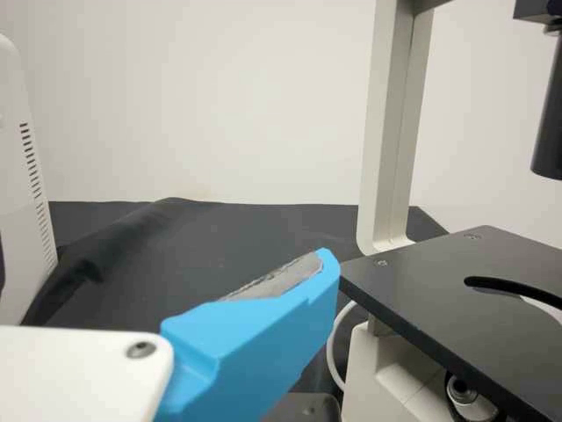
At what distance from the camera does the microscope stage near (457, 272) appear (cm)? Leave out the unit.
30.2
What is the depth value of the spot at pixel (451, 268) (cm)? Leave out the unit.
30.7
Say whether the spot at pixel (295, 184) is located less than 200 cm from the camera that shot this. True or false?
true
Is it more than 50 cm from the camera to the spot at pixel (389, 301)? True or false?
false
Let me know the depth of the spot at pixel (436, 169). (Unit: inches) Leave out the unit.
34.6
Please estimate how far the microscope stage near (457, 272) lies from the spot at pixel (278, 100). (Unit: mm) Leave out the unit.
660
